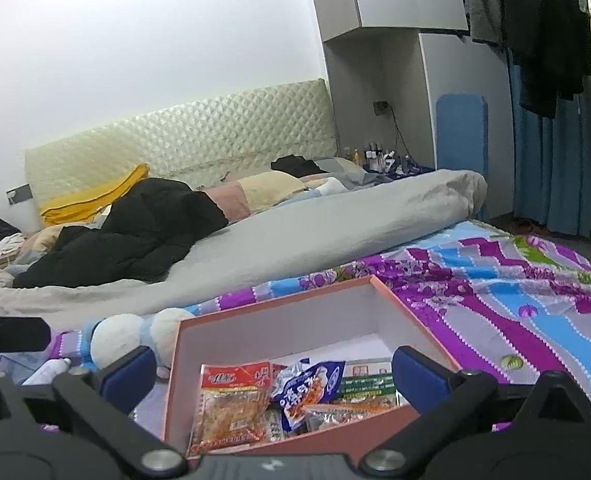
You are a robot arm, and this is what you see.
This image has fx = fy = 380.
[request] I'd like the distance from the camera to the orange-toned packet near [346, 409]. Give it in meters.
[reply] The orange-toned packet near [346, 409] sits about 0.383 meters away.
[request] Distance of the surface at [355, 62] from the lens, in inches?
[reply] That's 84.7 inches.
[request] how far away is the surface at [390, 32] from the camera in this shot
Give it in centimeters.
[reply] It's roughly 183.9 centimeters from the lens.
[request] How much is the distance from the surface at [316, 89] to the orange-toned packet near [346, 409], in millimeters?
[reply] Roughly 2048 millimeters in a straight line.
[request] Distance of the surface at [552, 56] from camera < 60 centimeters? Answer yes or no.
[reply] no
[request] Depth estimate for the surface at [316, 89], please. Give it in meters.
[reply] 2.131 meters or so.
